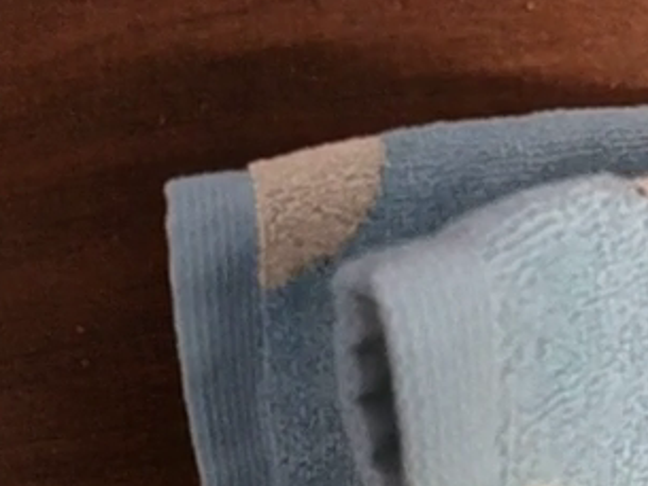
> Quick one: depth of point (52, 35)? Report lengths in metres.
I'd say 0.127 metres.
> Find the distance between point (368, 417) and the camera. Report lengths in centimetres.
It's about 9.7 centimetres away.
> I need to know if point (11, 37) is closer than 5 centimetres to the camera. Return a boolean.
false
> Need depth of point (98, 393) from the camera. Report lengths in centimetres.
The depth is 13.0 centimetres.
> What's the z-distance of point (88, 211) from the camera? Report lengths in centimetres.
12.9 centimetres or so.
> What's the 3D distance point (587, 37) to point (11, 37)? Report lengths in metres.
0.116 metres or so.
